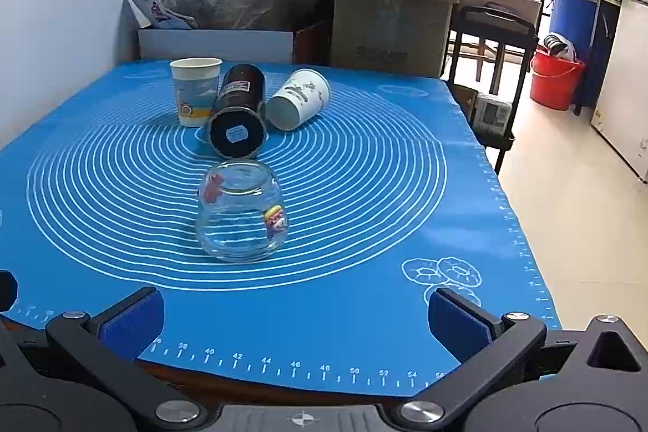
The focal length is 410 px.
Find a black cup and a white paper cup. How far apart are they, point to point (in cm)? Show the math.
Black cup: at (239, 118), depth ≈ 45.0 cm
White paper cup: at (299, 99), depth ≈ 51.9 cm
Offset across the image ≈ 7.6 cm
Depth offset = 51.9 - 45.0 = 6.9 cm
Straight-line distance = sqrt(offset across the image^2 + depth offset^2) = sqrt(7.6^2 + 6.9^2) = 10.3 cm
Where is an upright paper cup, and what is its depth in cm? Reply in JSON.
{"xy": [195, 90], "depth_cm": 50.8}
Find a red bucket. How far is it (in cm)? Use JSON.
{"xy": [557, 78], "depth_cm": 196.2}
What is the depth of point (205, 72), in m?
0.501
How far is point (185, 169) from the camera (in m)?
0.452
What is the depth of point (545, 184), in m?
1.366
